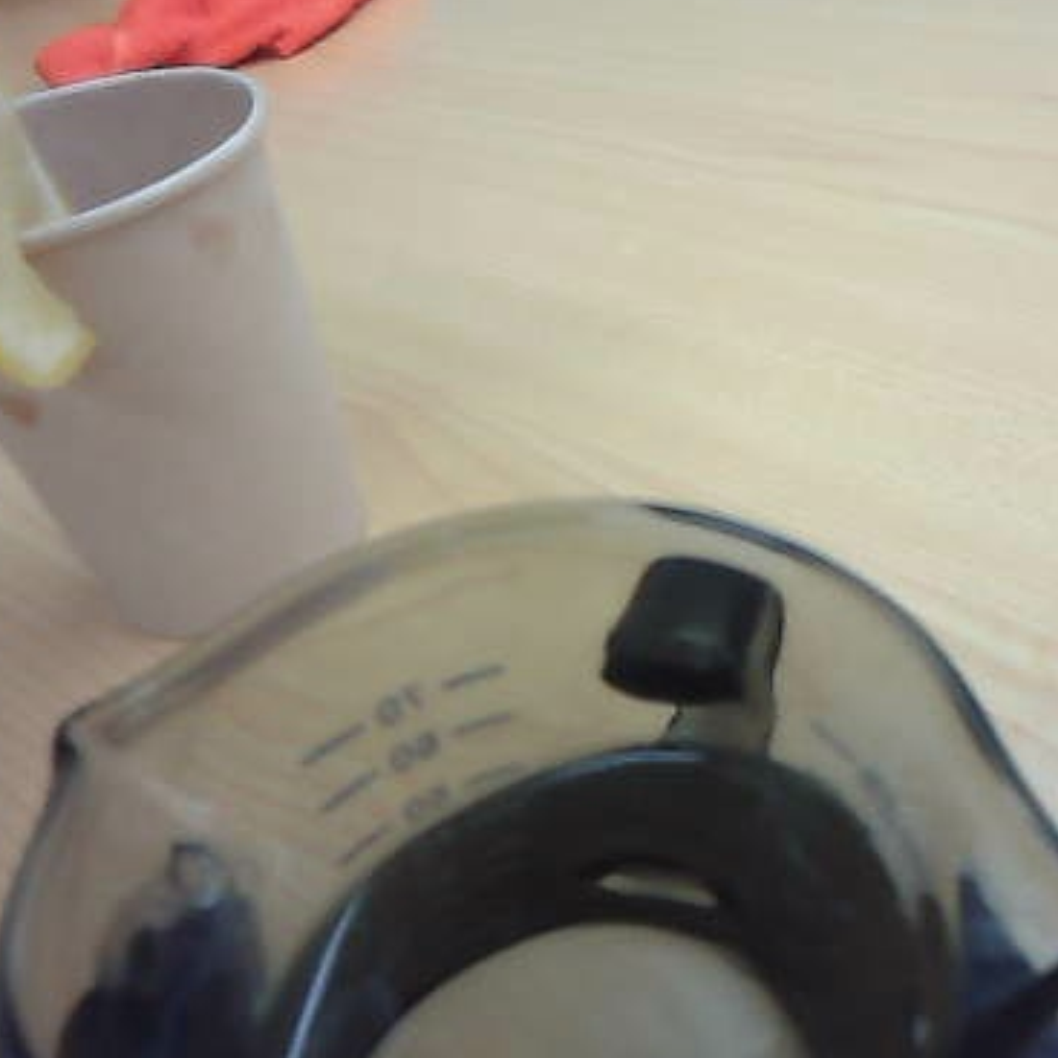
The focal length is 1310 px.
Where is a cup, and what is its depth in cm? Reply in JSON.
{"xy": [191, 465], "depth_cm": 23.6}
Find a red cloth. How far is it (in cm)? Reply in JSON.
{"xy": [229, 4], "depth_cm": 59.1}
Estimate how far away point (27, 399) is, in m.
0.221
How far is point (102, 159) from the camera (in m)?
0.263
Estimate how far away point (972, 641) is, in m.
0.225
